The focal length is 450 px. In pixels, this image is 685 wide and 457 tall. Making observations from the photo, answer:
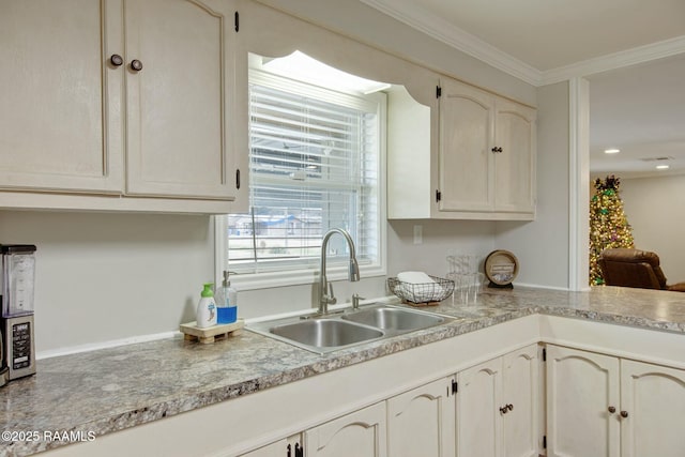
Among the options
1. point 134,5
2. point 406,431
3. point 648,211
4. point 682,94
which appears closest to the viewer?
point 134,5

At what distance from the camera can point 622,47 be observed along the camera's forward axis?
8.36 ft

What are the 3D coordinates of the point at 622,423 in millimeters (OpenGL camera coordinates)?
(1298, -903, -2068)

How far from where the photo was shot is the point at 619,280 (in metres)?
5.33

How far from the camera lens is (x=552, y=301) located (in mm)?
2445

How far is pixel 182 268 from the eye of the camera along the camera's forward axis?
1672mm

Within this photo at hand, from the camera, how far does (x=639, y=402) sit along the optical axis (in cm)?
203

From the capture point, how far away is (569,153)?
9.25 ft

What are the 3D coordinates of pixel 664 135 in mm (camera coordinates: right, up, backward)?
(3537, 1024, -4906)

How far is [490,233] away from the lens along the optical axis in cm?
312

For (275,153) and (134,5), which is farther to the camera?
(275,153)

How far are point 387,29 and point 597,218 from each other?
21.8 ft

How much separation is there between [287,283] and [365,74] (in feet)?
3.20

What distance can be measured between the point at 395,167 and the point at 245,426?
1590 millimetres

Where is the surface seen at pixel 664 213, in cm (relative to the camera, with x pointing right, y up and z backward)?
(570, 27, -790)

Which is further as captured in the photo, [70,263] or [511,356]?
[511,356]

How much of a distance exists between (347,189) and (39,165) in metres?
1.45

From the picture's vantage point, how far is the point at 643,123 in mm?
4332

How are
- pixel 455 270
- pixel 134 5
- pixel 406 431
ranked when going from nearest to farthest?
pixel 134 5 < pixel 406 431 < pixel 455 270

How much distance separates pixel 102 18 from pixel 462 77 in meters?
1.81

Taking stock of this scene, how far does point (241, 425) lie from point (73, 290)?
723 millimetres

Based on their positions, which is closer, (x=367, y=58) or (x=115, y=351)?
(x=115, y=351)

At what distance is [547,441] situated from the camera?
2.31m
